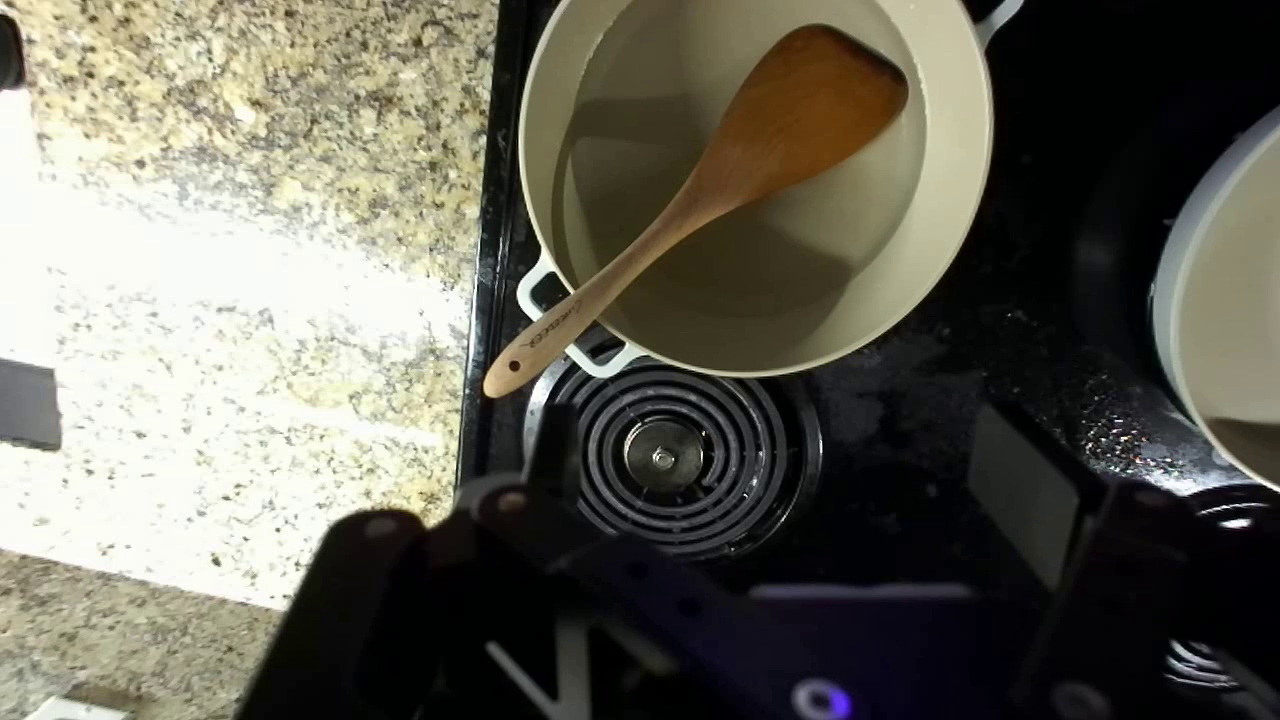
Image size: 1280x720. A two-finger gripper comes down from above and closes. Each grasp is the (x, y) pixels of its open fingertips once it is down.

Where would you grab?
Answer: [[617, 229], [658, 280]]

